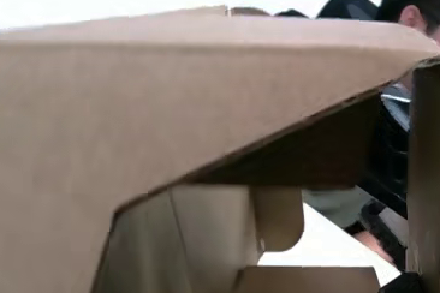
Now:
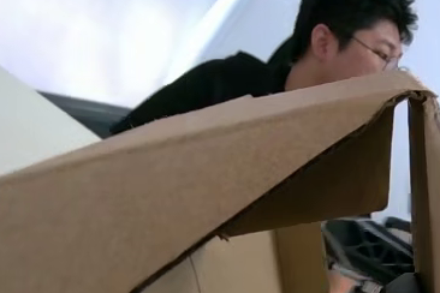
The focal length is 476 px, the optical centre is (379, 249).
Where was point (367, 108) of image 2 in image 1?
moved
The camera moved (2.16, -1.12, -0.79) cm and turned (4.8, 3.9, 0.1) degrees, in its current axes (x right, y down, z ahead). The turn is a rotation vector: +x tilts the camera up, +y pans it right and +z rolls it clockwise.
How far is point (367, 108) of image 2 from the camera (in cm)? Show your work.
Same point in image 1: it moved, so can't triangulate
Depth ~ 6.0 cm
